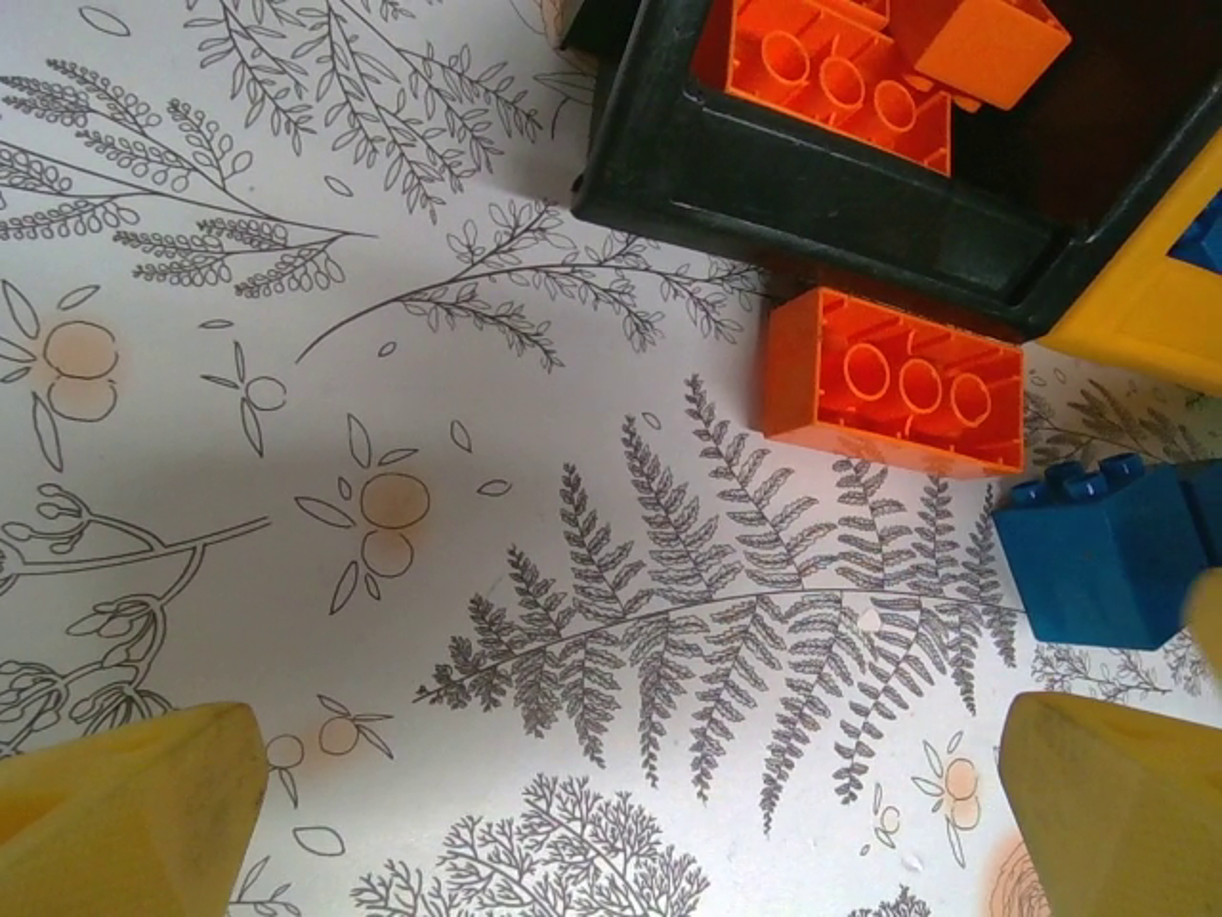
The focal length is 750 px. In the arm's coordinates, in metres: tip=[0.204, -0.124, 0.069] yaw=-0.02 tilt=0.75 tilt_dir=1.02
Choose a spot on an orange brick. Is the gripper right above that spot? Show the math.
Orange brick: pixel (894, 383)
Spot straight below the gripper: (505, 684)
Error right in the picture ≈ 0.085 m
Error up in the picture ≈ 0.065 m
Picture right, in the arm's axes = (cos(yaw), sin(yaw)) = (cos(-0.02), sin(-0.02)) = (1.000, -0.020)
Picture up, in the arm's axes = (-sin(yaw), cos(yaw)) = (0.020, 1.000)
Move = error right × picture right + error up × picture up = 0.085 × (1.000, -0.020) + 0.065 × (0.020, 1.000) = (0.086, 0.063) m
Goal = tip + move = (0.204, -0.124) + (0.086, 0.063) = (0.290, -0.061) m
Length of the move = √(0.086² + 0.063²) = 0.107 m
Lined up (within 0.02 m)? 0.107 ≥ 0.02, so no
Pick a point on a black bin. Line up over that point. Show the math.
Black bin: pixel (802, 190)
Spot straight below the gripper: (505, 684)
Error right in the picture ≈ 0.046 m
Error up in the picture ≈ 0.094 m
Picture right, in the arm's axes = (cos(yaw), sin(yaw)) = (cos(-0.02), sin(-0.02)) = (1.000, -0.020)
Picture up, in the arm's axes = (-sin(yaw), cos(yaw)) = (0.020, 1.000)
Move = error right × picture right + error up × picture up = 0.046 × (1.000, -0.020) + 0.094 × (0.020, 1.000) = (0.048, 0.093) m
Goal = tip + move = (0.204, -0.124) + (0.048, 0.093) = (0.252, -0.031) m
Length of the move = √(0.048² + 0.093²) = 0.105 m
Lined up already (within 0.02 m)? 0.105 ≥ 0.02, so no
